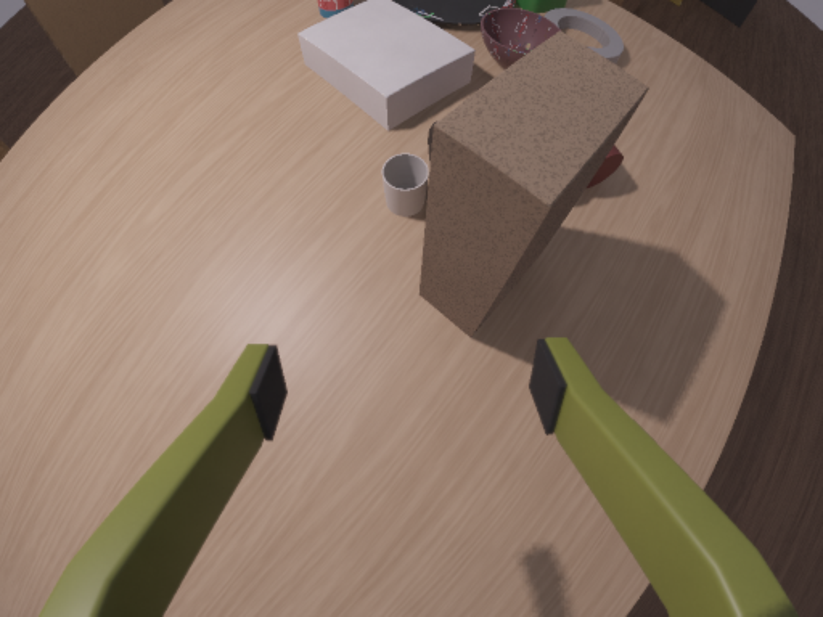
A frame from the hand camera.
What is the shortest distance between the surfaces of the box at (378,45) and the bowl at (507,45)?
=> roughly 3.0 centimeters
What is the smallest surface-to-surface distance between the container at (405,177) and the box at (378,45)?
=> roughly 6.9 centimeters
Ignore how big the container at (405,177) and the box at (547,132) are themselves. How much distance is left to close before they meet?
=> roughly 5.2 centimeters
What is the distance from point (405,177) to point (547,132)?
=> roughly 23.2 centimeters
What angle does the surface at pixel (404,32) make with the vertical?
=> roughly 90°
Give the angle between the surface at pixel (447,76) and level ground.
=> roughly 90°
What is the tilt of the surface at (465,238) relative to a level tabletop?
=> roughly 90°
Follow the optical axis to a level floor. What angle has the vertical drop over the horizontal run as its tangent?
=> roughly 73°
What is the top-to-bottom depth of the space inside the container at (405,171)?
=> roughly 4.4 centimeters
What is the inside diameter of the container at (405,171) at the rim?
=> roughly 3.7 centimeters
